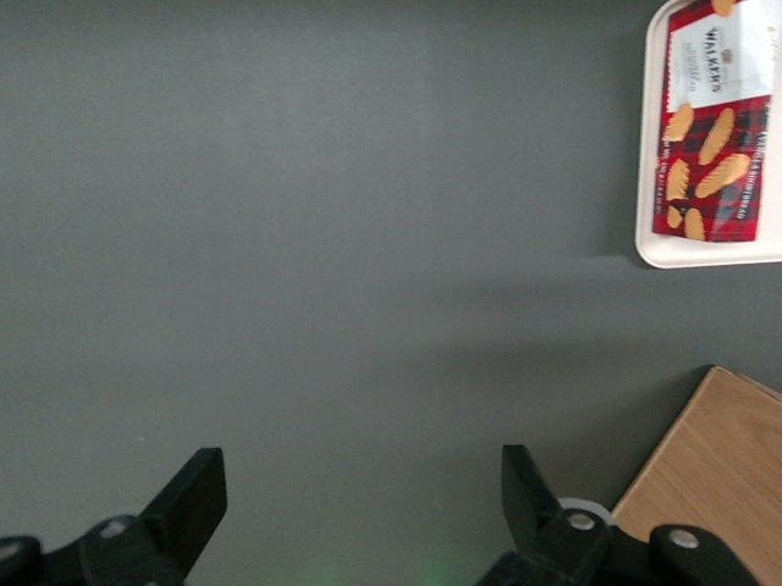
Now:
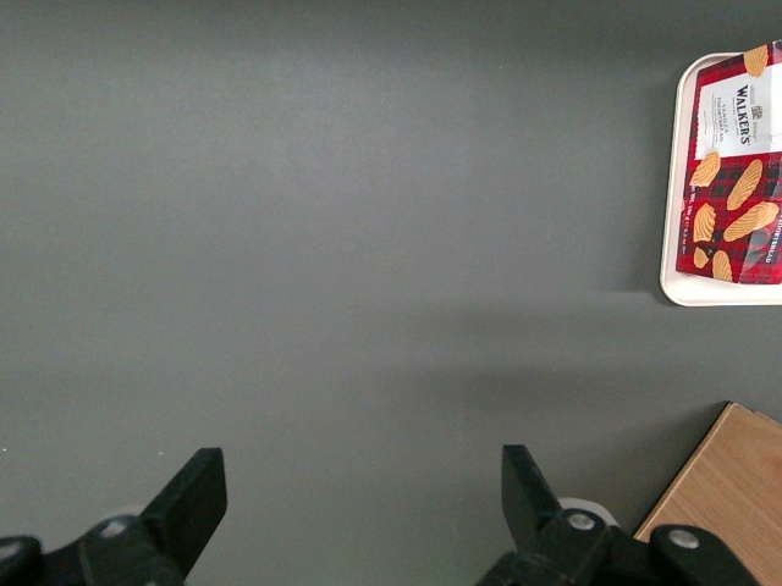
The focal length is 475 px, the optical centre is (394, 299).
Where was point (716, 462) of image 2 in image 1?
[697, 427]
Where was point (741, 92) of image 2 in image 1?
[710, 35]
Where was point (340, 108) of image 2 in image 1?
[291, 77]
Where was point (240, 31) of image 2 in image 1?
[180, 0]
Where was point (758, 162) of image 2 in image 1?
[729, 111]
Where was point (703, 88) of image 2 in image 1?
[673, 33]
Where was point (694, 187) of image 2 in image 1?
[667, 142]
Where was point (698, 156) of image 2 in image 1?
[670, 109]
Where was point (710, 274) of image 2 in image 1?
[683, 233]
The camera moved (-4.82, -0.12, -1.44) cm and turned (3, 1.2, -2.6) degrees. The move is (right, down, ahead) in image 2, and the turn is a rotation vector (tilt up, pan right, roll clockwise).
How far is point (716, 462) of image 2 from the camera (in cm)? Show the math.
In image 1: (697, 427)
Lens distortion: small
Corrected for the turn = (697, 427) rotated by (-3, -1.2, 2.6) degrees = (681, 466)
Parallax in x = 681 - 716 = -35 px
Pixels from centre = 681 - 394 = 287 px
Depth = (focal length * move right - pixels from centre * move ahead) / parallax = (475 * (-4.82) - 287 * (-1.44)) / (-35) = (-2289.5 - (-413.28)) / (-35) = -1876.22 / (-35) = 53.6 cm
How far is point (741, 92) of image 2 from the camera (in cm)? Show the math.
In image 1: (710, 35)
Lens distortion: small
Corrected for the turn = (710, 35) rotated by (-3, -1.2, 2.6) degrees = (698, 84)
Parallax in x = 698 - 741 = -43 px
Pixels from centre = 698 - 394 = 304 px
Depth = (focal length * move right - pixels from centre * move ahead) / parallax = (475 * (-4.82) - 304 * (-1.44)) / (-43) = (-2289.5 - (-437.76)) / (-43) = -1851.74 / (-43) = 43.1 cm
